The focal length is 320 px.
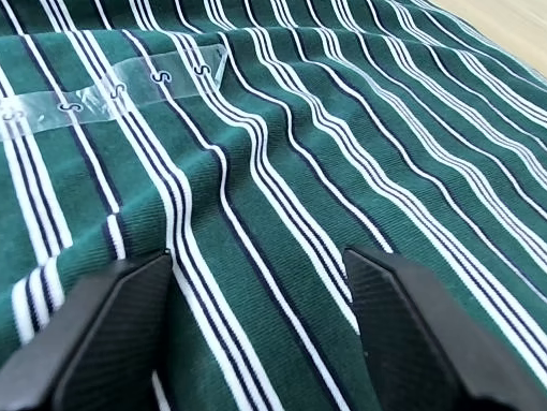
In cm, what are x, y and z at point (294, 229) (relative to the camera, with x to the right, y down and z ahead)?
(0.7, 0.8, 11.4)

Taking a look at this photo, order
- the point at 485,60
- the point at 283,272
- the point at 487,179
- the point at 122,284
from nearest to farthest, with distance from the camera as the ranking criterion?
the point at 122,284
the point at 283,272
the point at 487,179
the point at 485,60

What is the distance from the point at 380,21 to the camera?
21.9 centimetres

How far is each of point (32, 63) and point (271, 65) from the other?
0.331 ft

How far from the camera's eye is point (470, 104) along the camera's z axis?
178 millimetres

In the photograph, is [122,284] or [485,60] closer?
[122,284]

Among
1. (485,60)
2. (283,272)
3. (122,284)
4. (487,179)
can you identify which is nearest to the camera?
(122,284)

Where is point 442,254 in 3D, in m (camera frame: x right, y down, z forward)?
(0.059, 0.017, 0.115)

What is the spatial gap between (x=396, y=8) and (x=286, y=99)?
14.0cm

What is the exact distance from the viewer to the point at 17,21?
0.460 ft

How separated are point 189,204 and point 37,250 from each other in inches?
1.77

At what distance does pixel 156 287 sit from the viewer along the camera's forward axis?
0.277 feet

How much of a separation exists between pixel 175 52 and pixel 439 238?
0.445ft

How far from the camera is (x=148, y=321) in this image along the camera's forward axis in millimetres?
79

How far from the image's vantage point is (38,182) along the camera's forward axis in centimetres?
10.3

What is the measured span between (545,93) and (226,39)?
0.579 ft

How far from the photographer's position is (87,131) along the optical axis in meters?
0.119

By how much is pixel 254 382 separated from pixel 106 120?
0.344ft

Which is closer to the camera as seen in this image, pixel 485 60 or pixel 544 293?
pixel 544 293

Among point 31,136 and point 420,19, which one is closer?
point 31,136

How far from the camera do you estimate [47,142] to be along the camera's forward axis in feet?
0.367

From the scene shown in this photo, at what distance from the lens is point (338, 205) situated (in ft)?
0.396

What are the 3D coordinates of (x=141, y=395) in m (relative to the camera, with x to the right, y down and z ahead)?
(-0.031, 0.044, 0.074)
